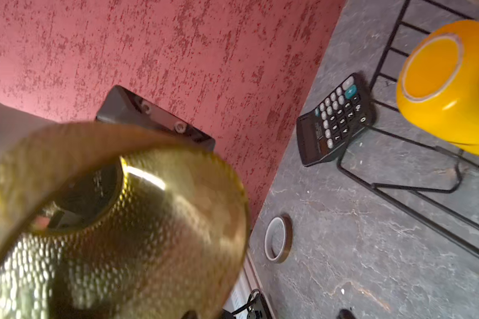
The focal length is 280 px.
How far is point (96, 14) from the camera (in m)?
0.537
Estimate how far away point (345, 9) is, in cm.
59.7
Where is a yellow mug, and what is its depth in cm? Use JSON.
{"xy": [450, 88], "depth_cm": 20.0}
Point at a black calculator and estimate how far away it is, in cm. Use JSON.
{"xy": [342, 115], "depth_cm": 48.1}
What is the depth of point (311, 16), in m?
0.662
